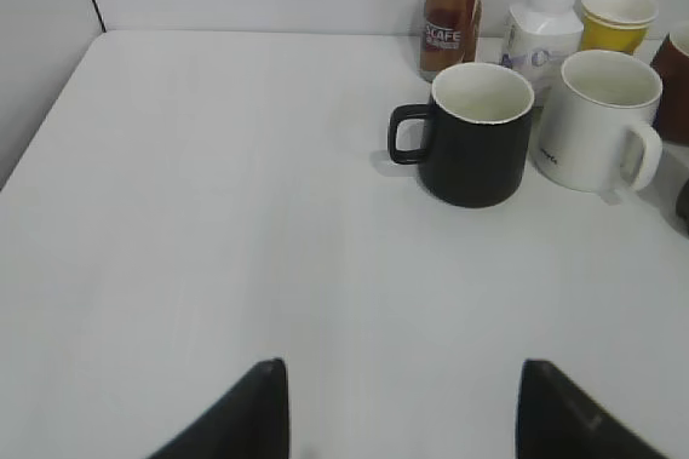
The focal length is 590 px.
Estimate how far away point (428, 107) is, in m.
0.461
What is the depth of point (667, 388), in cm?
37.8
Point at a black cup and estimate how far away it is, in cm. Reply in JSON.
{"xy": [472, 154], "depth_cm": 45.0}
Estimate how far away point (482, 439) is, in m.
0.350
